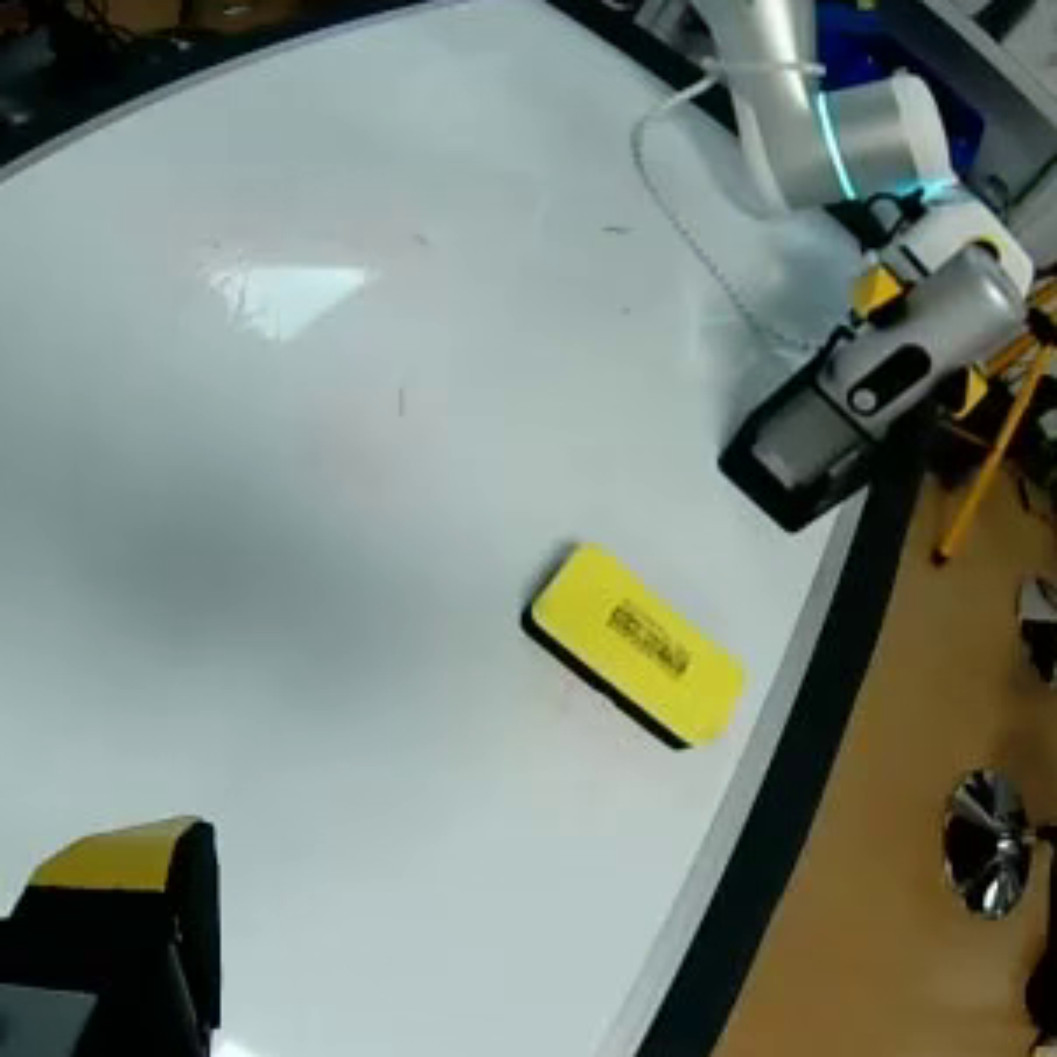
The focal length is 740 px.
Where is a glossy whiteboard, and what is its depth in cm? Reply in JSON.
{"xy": [162, 491], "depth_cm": 28.8}
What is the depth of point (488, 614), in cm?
34.5
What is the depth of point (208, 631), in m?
0.274
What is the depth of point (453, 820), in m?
0.292
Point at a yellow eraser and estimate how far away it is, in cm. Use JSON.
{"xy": [596, 614], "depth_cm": 34.6}
